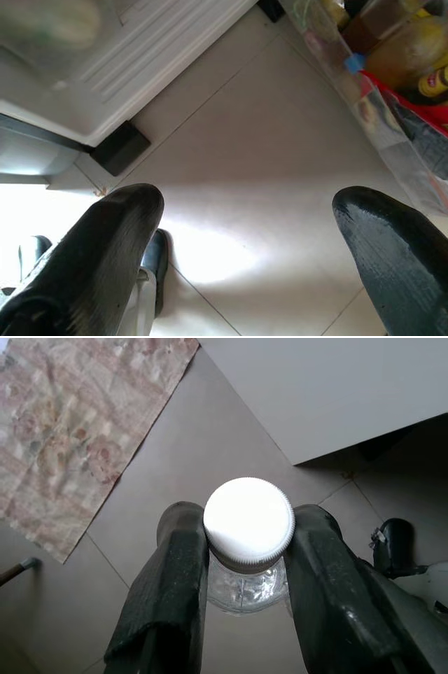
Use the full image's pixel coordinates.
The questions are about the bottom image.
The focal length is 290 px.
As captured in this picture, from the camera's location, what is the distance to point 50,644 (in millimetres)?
798

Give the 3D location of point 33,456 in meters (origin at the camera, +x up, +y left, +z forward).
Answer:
(0.123, 0.469, 0.688)

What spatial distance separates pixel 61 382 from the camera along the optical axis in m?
0.66

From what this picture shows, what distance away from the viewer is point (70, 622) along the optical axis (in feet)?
2.51

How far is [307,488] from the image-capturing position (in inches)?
24.81

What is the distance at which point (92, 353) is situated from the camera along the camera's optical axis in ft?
2.12

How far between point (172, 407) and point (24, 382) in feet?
1.21

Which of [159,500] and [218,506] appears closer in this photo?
[218,506]

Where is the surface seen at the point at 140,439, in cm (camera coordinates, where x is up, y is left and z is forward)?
(15.6, 19.7, 65.8)

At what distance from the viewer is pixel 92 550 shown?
0.71 meters

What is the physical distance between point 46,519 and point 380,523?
798 mm

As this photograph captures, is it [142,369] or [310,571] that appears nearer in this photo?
[310,571]

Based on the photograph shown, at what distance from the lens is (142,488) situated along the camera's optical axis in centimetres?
67.2

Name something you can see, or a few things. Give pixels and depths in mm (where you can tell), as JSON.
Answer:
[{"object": "patterned rug", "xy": [77, 429], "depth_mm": 670}, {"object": "clear bottle", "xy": [246, 587]}, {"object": "white screw cap", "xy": [248, 521], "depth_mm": 81}]

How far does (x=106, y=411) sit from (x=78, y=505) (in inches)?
9.38

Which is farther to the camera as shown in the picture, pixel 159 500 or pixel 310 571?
pixel 159 500

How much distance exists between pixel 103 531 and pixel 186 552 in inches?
27.36

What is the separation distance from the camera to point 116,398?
0.65 meters
